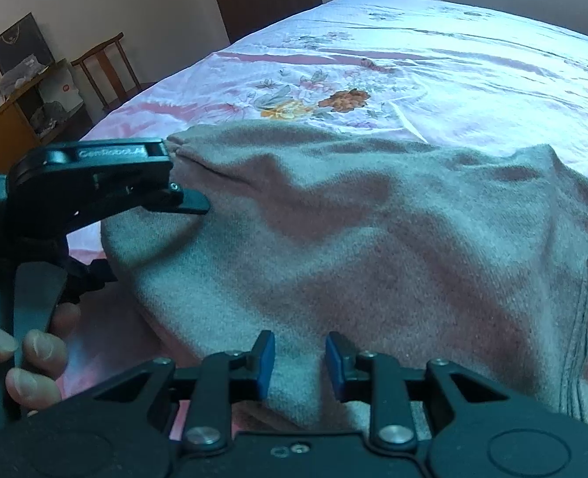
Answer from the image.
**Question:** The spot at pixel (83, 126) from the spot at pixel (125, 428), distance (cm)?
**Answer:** 200.8

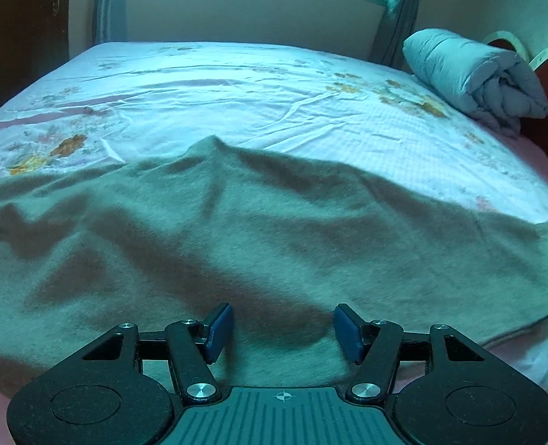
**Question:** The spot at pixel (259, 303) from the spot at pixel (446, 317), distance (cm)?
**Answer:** 14.9

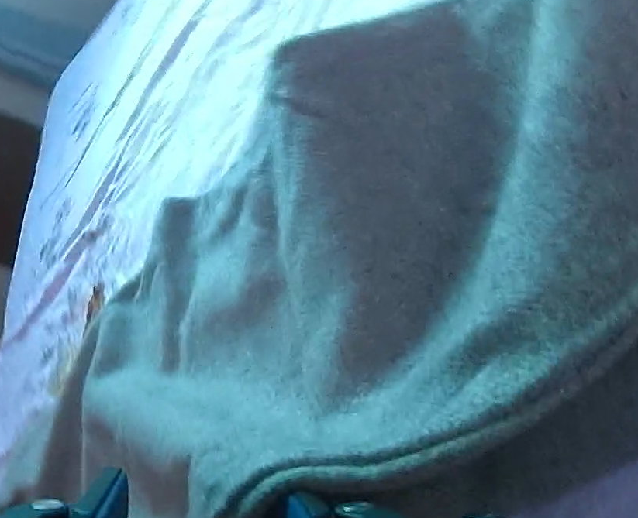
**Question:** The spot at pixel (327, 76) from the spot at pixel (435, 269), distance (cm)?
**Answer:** 9.0

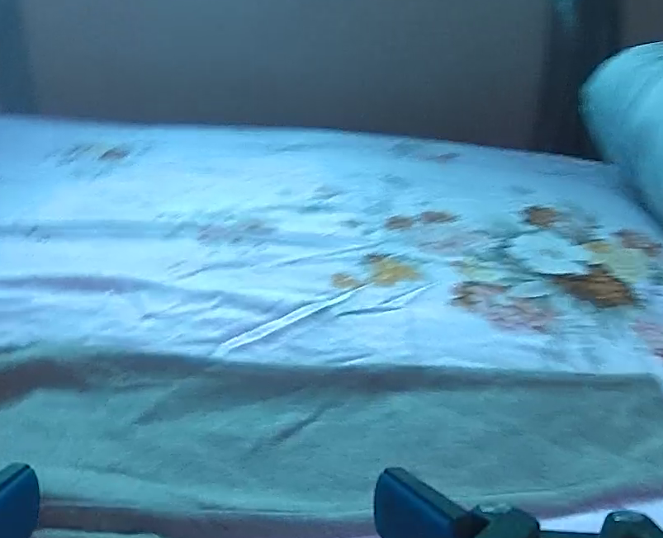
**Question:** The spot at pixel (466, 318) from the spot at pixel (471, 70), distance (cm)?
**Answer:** 126.4

